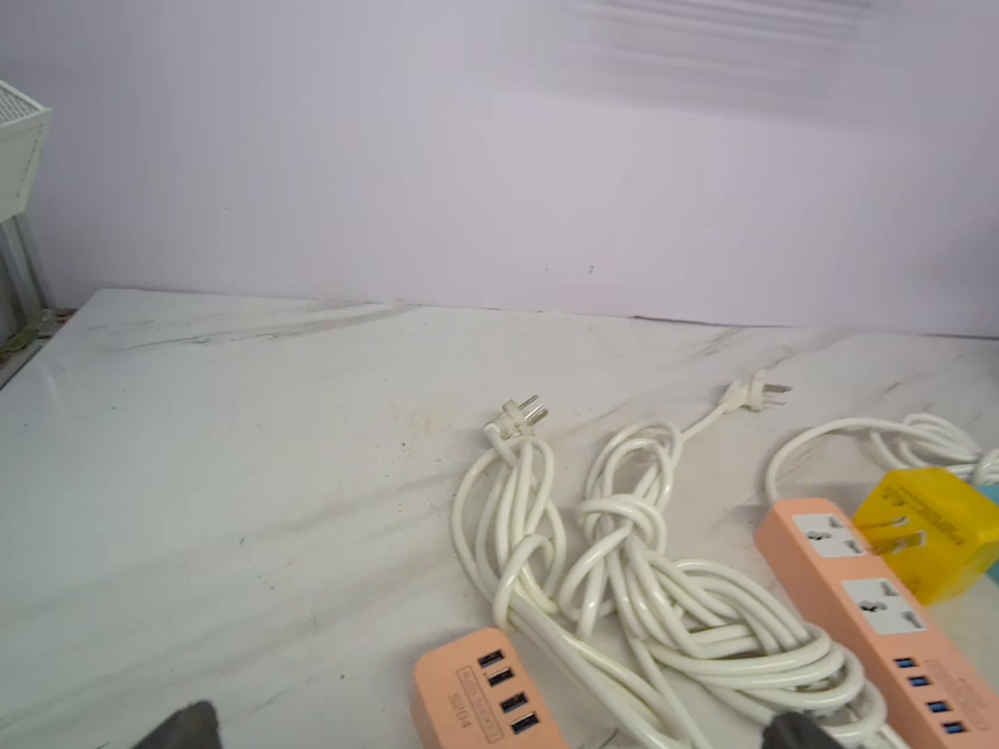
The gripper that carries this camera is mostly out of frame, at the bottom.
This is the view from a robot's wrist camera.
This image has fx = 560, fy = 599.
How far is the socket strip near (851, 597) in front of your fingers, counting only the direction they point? 18.6 centimetres
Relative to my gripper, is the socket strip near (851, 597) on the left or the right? right
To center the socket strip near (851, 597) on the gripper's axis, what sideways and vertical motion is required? right 20.6 centimetres and down 14.2 centimetres
